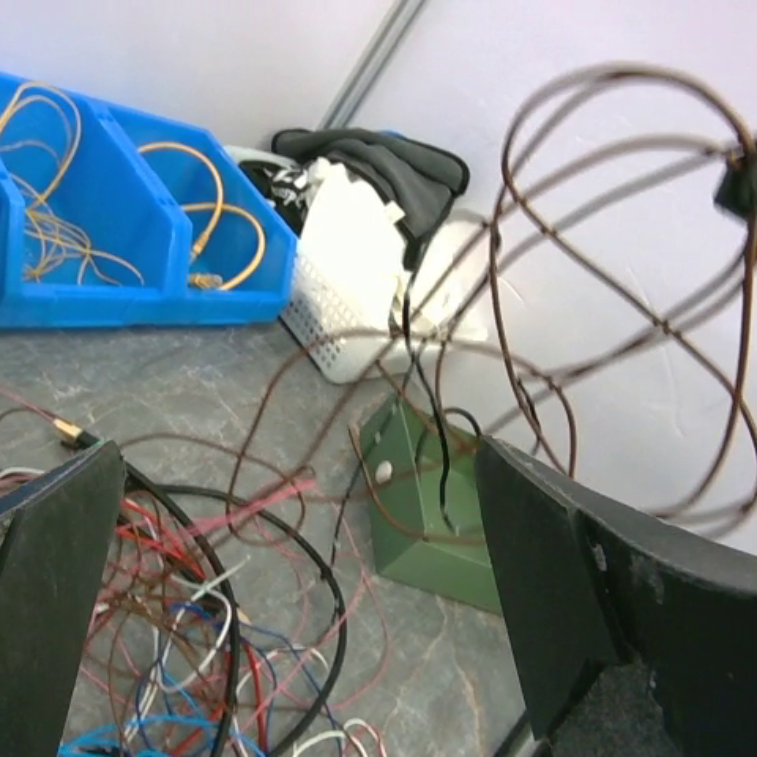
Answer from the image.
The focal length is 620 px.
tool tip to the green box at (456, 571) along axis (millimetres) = 132
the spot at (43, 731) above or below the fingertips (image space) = below
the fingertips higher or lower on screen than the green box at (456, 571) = higher
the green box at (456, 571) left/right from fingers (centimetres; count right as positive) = +13
